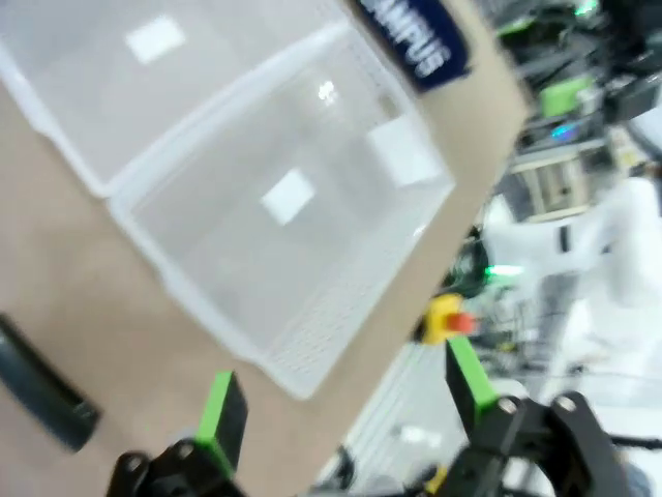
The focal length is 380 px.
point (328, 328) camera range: 34 cm
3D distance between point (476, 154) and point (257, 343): 46 cm
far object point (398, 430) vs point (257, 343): point (398, 430)
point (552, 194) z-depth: 260 cm
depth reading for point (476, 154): 58 cm
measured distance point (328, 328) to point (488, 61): 63 cm
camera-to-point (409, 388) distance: 65 cm
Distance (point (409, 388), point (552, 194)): 263 cm
